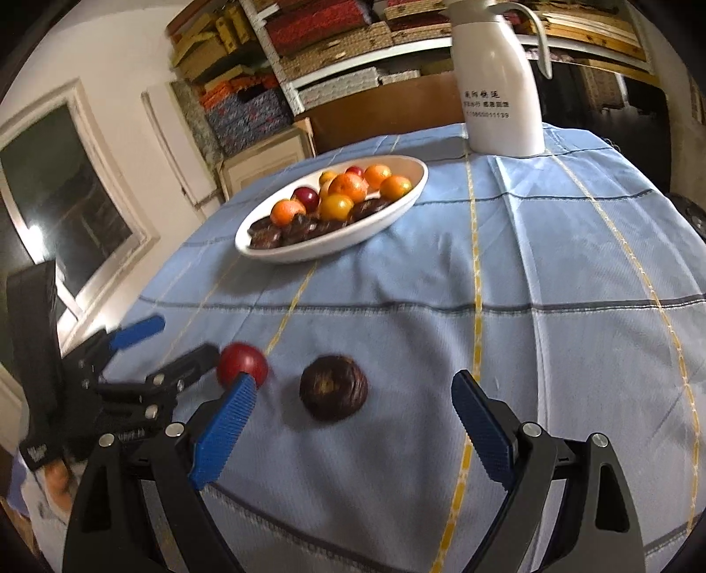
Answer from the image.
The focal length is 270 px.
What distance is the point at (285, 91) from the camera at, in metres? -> 1.015 metres from the camera.
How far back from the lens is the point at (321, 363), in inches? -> Its depth is about 6.3 inches.
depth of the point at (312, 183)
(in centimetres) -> 41.9 centimetres from the camera.
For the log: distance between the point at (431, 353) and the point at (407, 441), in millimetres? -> They're about 57 millimetres apart.
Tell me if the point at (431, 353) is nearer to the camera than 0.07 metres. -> No.
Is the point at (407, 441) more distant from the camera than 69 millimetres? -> Yes.
